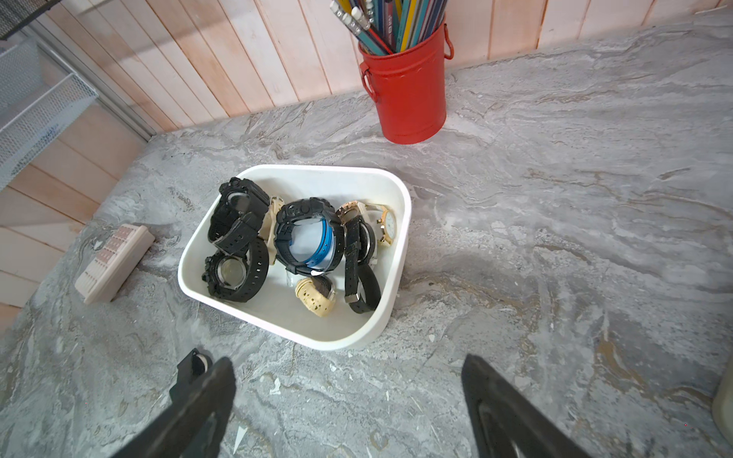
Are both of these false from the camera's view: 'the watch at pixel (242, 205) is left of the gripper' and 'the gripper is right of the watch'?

no

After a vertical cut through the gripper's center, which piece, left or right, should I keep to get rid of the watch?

right

